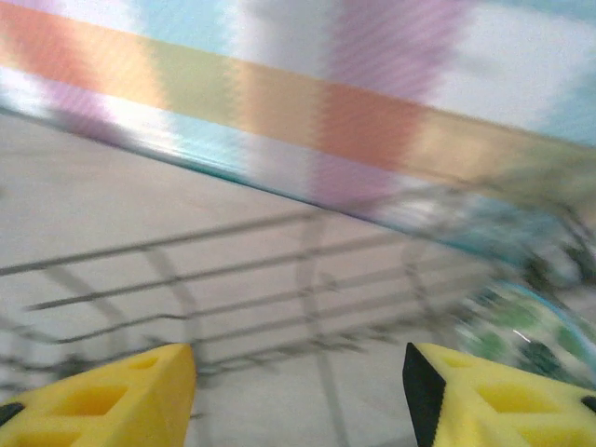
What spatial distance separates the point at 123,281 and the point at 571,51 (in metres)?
0.43

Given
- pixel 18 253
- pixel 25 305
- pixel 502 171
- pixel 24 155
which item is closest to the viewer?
pixel 502 171

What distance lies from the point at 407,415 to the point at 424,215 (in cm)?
21.0

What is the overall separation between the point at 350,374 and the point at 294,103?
26.3 centimetres

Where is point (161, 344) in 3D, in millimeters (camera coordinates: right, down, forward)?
(-130, 117, 358)

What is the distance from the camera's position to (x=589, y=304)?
0.39 meters

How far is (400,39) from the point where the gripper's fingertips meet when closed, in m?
0.25

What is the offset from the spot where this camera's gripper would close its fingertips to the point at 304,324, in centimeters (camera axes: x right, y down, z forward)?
(1.0, 6.6, 27.9)

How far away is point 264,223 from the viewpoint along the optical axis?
1.417ft

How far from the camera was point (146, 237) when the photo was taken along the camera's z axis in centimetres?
41.6

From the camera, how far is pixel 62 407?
6.5 cm

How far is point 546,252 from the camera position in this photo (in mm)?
380

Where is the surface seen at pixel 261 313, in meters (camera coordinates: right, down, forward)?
(-0.033, 0.091, 0.377)

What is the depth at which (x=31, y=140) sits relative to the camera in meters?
0.48

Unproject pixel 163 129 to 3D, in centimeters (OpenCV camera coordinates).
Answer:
(-15.7, -11.4, 43.9)

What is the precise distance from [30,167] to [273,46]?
1.190ft

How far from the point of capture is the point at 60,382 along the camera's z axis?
7.0cm

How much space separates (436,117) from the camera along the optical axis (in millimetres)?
311

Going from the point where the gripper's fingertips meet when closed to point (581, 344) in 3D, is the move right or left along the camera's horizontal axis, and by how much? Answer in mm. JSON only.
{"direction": "right", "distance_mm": 186}

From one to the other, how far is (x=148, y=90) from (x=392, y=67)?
25.8cm

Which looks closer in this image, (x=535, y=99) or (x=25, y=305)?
(x=535, y=99)

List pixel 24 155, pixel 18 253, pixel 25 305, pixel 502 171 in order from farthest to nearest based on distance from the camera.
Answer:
1. pixel 24 155
2. pixel 18 253
3. pixel 25 305
4. pixel 502 171

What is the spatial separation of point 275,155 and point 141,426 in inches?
14.54

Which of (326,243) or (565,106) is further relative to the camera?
(326,243)

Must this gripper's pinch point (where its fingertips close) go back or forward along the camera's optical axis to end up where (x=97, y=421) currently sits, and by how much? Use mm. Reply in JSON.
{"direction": "back", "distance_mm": 35}

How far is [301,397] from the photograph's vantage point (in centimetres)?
33.7
